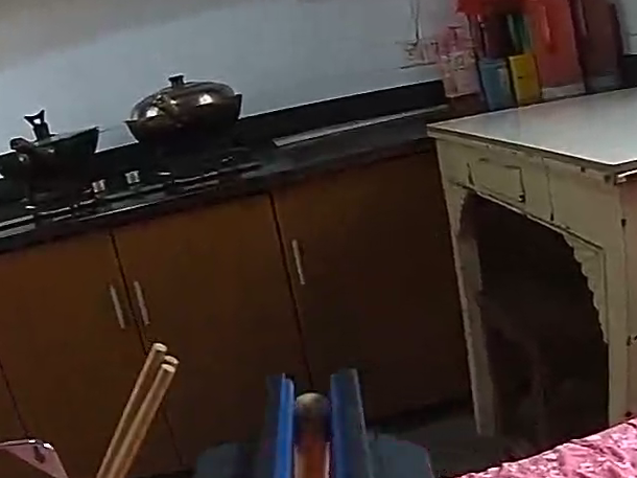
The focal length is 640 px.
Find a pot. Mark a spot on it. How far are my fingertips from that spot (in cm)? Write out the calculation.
Where the fingertips would meet: at (316, 411), depth ≈ 12.9 cm
Pot: at (183, 116), depth ≈ 156.3 cm
Forward = object depth - fingertip depth = 156.3 - 12.9 = 143.4 cm
Right of the fingertips ≈ -32.1 cm
Down from the fingertips ≈ -32.9 cm
Distance = √(forward² + right² + down²) = √(143.4² + (-32.1)² + (-32.9)²) = 150.6 cm
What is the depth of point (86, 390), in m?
1.470
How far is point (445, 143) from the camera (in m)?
1.366
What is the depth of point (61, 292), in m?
1.411
